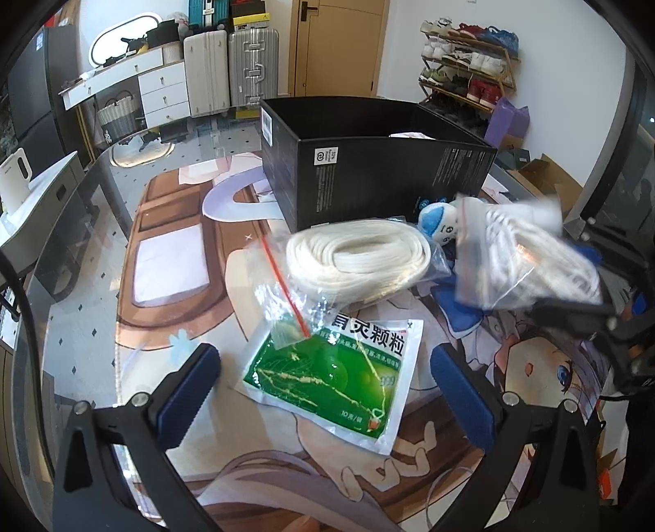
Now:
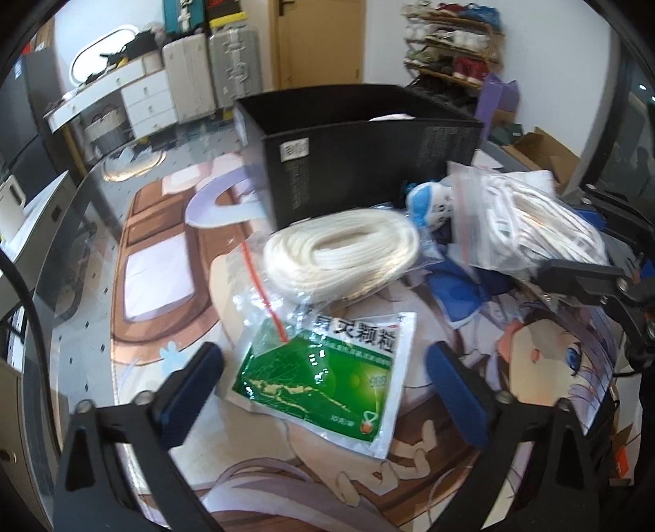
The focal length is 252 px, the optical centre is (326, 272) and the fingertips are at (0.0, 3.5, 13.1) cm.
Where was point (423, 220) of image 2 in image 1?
[430, 237]
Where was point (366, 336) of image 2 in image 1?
[380, 337]
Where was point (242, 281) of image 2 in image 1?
[262, 276]
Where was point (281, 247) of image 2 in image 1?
[303, 247]
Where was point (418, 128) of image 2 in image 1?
[438, 149]
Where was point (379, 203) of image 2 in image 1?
[393, 216]
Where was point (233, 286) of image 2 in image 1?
[253, 280]
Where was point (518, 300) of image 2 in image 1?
[516, 317]
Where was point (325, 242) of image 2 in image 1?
[345, 246]
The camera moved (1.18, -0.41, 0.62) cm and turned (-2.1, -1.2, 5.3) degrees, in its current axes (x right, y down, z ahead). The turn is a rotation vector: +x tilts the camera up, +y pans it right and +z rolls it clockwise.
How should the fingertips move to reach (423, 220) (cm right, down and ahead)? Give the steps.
Same point in image 1: (430, 237)
Lens distortion: too large to triangulate
Estimated depth ~ 13.6 cm
Right of the camera ~ 5.6 cm
Down from the camera ~ -3.0 cm
Offset = (right, down, depth) - fingertips = (5.6, -3.0, 13.6) - (0.0, 3.5, 13.1) = (5.6, -6.5, 0.5) cm
Between the fingers? no
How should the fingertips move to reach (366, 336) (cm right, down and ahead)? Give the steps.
Same point in image 1: (380, 337)
Lens distortion: small
Corrected for the turn = (380, 337) rotated by (2.1, 1.2, -5.3) degrees = (390, 322)
Disparity in x = 390 - 366 = 24 px
Pixels from centre = 390 - 326 = 64 px
Depth = (focal length * move right - pixels from centre * move ahead) / disparity = (252 * 1.18 - 64 * 0.62) / 24 = (297.36 - 39.68) / 24 = 257.68 / 24 = 10.7 cm
Right of the camera = (x - centre x) * depth / focal length = (366 - 326) * 10.7 / 252 = 1.7 cm
Down from the camera = (y - centre y) * depth / focal length = (336 - 272) * 10.7 / 252 = 2.7 cm
Offset = (right, down, depth) - fingertips = (1.7, 2.7, 10.7) - (0.0, 3.5, 13.1) = (1.7, -0.8, -2.4) cm
Between the fingers? maybe
